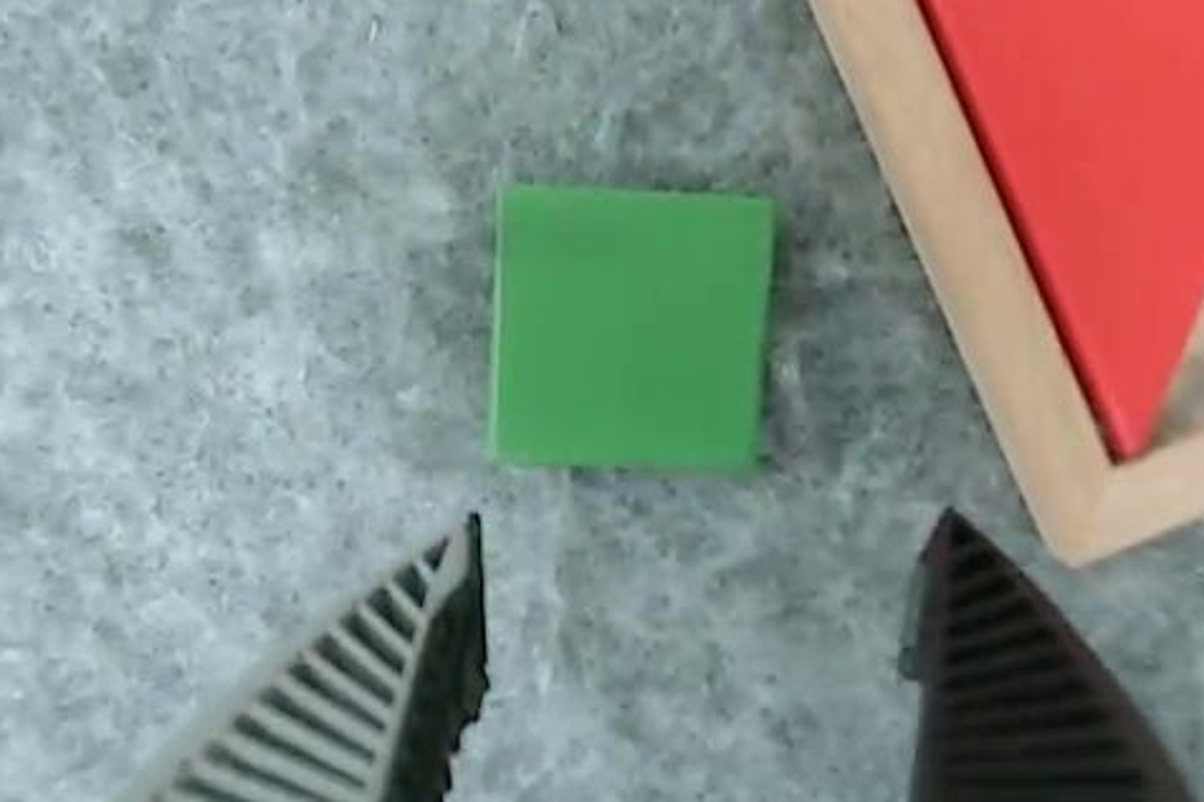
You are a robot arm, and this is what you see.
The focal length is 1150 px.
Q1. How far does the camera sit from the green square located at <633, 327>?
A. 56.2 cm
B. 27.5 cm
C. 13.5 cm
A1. C. 13.5 cm

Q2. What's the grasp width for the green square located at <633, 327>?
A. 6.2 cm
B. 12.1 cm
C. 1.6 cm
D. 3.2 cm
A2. D. 3.2 cm

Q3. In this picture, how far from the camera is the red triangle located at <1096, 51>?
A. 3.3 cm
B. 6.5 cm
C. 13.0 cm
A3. C. 13.0 cm

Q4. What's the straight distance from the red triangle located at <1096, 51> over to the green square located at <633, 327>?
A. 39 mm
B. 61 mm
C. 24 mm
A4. B. 61 mm

